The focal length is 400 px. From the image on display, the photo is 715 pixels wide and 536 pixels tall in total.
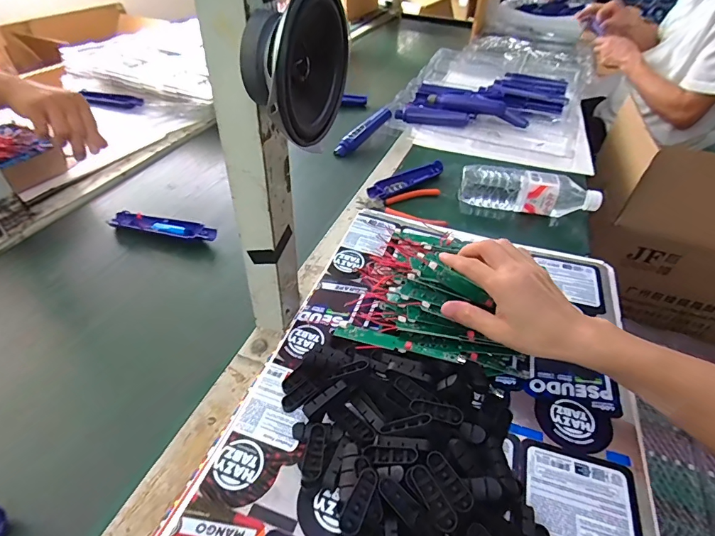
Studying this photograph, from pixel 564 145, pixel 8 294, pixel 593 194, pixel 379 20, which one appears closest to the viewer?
pixel 8 294

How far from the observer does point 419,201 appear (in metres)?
0.708

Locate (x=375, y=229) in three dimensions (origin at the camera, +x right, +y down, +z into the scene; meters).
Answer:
(0.027, -0.057, 0.604)

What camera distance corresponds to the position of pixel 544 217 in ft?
2.198

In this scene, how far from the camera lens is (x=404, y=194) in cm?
70.0

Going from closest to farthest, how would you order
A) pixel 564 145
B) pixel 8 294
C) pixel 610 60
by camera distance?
pixel 8 294
pixel 564 145
pixel 610 60

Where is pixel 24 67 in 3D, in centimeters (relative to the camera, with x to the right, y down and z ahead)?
(-172.3, -103.6, 210.5)

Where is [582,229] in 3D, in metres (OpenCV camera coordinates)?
(0.372, -0.063, 0.662)

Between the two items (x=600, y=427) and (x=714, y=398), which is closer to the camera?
(x=714, y=398)

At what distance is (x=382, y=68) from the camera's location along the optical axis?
163.8 centimetres

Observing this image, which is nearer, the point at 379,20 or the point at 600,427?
the point at 600,427

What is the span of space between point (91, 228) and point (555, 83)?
114.5 cm

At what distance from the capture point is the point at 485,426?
0.375m

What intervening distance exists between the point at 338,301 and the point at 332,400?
0.476 feet

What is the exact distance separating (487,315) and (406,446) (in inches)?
5.76

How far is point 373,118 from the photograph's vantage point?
86.3 cm

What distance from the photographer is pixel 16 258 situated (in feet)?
1.964

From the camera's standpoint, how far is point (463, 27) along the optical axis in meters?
1.848

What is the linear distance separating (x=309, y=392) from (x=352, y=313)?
4.52 inches

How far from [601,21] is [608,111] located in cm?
28.4

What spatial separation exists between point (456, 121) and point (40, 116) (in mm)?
772

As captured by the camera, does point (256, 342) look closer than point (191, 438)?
No

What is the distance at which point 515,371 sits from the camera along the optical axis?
16.94 inches
